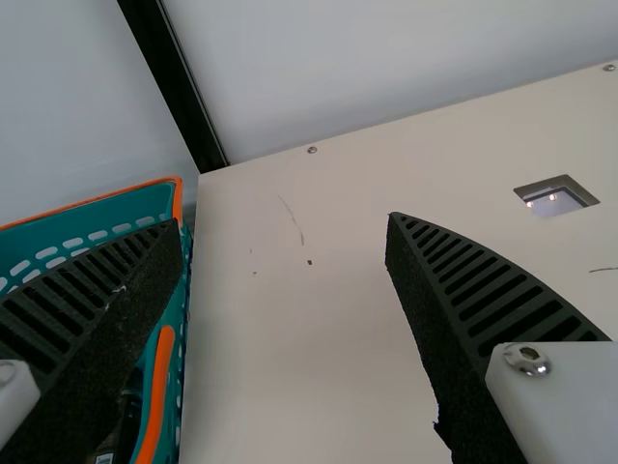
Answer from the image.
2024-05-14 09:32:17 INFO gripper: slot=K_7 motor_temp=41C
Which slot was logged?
The logged slot was K_7.
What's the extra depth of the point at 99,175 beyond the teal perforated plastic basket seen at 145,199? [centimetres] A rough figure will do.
10
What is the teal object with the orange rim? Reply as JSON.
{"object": "plastic basket"}
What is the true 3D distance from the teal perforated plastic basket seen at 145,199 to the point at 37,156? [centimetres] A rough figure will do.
21
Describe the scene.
Two dark, ribbed gripper fingers reach over a pale, flat surface with a few dark marks and screws. A perforated container stands at the left, partly behind one finger, and a small rectangular cutout is at the right. A plain light wall or panel with a black vertical strip is in the background.
